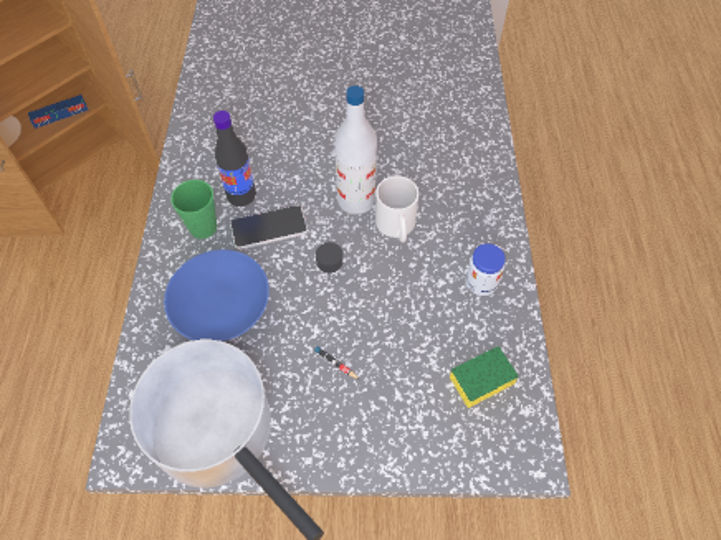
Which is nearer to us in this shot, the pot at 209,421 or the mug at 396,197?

The pot.

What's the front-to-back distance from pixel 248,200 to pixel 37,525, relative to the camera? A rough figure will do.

0.5 meters.

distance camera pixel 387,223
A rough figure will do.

1.3 meters.

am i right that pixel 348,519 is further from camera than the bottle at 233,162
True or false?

True.

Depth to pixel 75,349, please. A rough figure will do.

2.1 meters.

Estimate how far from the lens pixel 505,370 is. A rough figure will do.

1.1 meters.

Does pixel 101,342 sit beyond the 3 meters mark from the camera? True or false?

False.

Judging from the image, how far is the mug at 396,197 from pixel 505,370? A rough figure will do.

0.4 meters.

